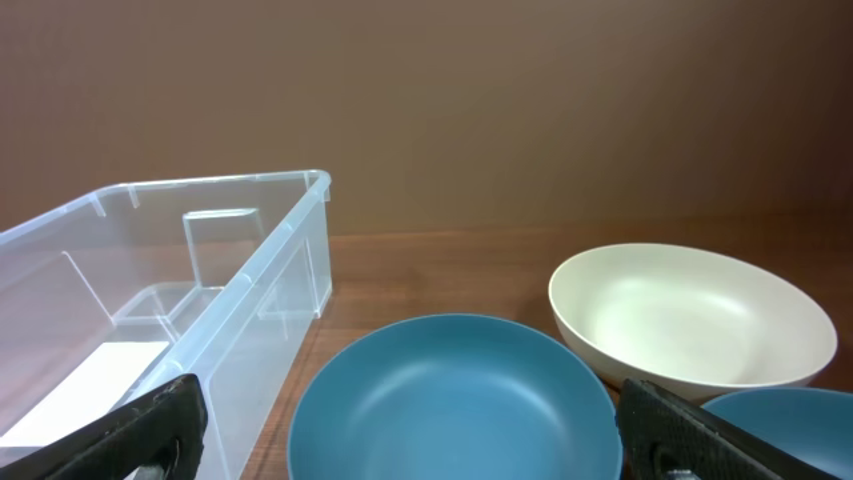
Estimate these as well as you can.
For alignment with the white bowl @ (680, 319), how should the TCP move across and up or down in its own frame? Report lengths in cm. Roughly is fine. 24 centimeters right, then 17 centimeters down.
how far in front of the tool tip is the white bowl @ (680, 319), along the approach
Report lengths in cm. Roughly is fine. 27 centimeters.
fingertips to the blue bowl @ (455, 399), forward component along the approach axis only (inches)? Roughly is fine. 7 inches.
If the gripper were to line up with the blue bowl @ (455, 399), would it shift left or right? Right.
